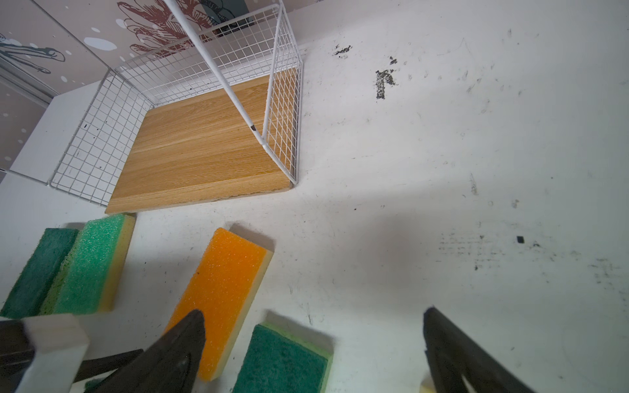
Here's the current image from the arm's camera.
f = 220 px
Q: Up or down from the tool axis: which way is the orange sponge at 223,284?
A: down
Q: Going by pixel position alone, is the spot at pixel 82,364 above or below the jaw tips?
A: Below
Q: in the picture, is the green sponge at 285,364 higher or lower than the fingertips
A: Lower
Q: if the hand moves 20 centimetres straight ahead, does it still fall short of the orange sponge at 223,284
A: No
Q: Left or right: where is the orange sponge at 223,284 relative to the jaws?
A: left
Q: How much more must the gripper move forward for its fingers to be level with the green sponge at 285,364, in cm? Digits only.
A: 4.0
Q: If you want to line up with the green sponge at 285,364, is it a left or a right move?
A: left
